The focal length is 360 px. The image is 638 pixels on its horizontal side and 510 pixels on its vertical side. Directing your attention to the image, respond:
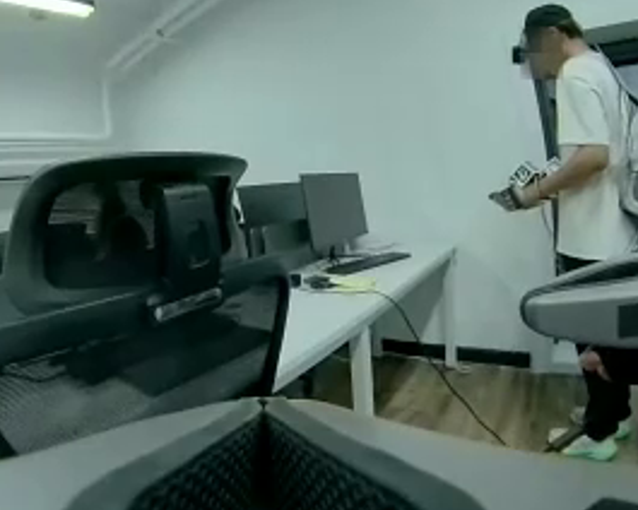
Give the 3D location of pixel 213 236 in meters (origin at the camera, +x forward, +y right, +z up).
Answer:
(0.386, -0.116, 0.019)

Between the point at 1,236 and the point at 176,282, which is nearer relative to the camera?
the point at 176,282

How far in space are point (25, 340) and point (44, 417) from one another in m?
0.104

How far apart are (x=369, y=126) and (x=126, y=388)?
7.221 feet

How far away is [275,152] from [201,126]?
888 millimetres

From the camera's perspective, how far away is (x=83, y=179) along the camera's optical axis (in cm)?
30.6

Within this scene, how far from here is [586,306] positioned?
0.598 feet

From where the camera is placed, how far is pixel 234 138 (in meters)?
2.825

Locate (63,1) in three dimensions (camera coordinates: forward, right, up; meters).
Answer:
(1.886, -1.823, 1.874)

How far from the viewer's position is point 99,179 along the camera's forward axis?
316 millimetres

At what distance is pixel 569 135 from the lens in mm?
1042

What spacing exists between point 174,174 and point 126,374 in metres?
0.244

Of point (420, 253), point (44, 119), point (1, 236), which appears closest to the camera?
point (1, 236)

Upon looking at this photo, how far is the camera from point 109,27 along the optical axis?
10.290 ft

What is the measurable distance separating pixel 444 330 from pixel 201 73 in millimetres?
2864

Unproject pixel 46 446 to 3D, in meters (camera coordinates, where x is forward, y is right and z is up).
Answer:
(0.323, -0.299, -0.229)

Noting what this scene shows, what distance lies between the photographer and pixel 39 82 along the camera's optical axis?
2.768m

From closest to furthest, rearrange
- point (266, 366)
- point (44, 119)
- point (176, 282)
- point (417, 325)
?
point (176, 282) < point (266, 366) < point (417, 325) < point (44, 119)

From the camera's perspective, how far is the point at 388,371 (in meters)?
2.281

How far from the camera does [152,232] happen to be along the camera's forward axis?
38.3 cm

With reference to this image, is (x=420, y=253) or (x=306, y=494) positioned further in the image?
(x=420, y=253)

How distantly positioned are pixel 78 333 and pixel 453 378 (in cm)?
215.5

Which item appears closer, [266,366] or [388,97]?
[266,366]
